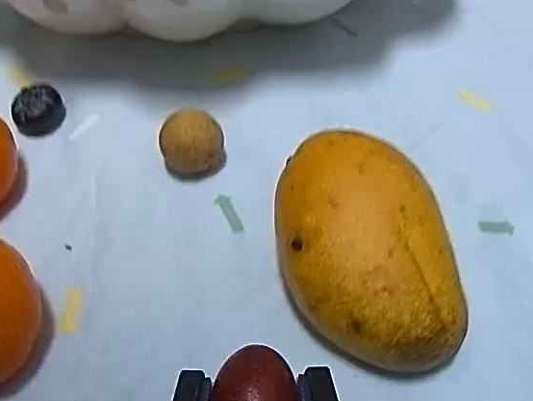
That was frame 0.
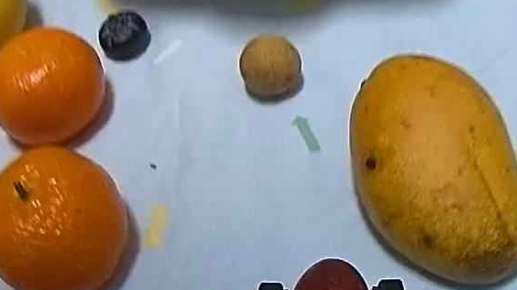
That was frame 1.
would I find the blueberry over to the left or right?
left
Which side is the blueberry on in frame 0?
left
